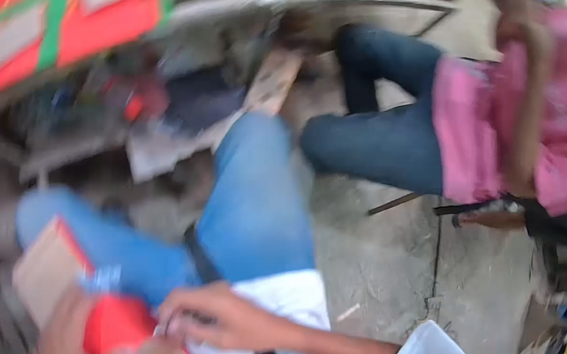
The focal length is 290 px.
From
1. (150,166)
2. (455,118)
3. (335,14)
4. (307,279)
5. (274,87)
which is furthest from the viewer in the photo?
(335,14)

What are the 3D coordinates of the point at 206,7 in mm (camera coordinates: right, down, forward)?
(-129, -292, 424)

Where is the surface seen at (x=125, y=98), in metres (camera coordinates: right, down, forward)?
(-0.375, -0.194, 0.607)

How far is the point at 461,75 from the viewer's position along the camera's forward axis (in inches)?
20.90

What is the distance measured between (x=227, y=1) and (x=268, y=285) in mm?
469

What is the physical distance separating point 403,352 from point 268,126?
1.361ft

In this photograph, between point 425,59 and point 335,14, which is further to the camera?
point 335,14

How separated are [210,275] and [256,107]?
1.631 ft

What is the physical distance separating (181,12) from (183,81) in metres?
0.27

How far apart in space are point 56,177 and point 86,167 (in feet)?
0.46

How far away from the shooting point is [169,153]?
0.64 metres

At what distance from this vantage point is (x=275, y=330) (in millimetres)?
263

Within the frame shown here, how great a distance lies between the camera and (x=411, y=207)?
116.6 cm

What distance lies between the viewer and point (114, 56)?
589 millimetres

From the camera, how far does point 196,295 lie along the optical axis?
24.2cm

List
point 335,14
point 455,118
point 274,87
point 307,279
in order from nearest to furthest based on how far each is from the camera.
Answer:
1. point 307,279
2. point 455,118
3. point 274,87
4. point 335,14

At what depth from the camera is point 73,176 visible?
0.90 meters

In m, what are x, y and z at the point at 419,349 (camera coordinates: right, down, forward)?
(0.170, 0.209, 0.283)

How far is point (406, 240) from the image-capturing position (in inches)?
45.15

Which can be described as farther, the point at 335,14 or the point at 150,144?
the point at 335,14

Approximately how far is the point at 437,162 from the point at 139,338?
1.935 ft

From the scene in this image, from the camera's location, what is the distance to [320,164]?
607 mm

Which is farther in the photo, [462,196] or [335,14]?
[335,14]
